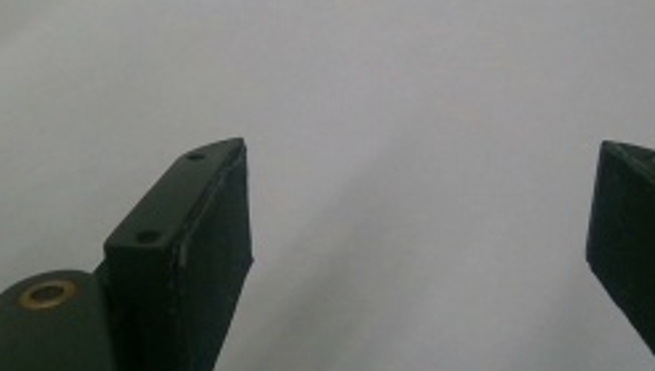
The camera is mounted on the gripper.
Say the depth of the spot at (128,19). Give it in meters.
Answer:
0.185 meters
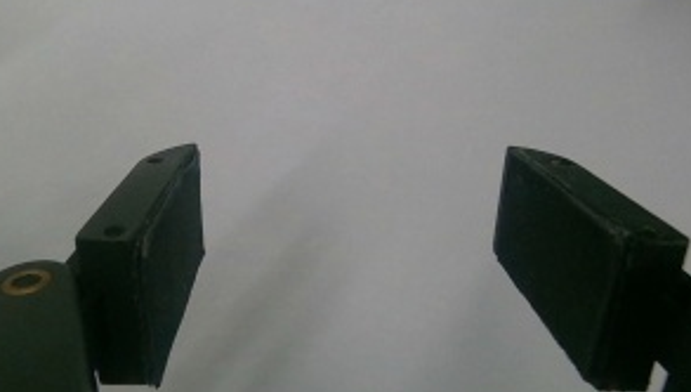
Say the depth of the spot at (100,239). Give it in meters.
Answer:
0.069 meters
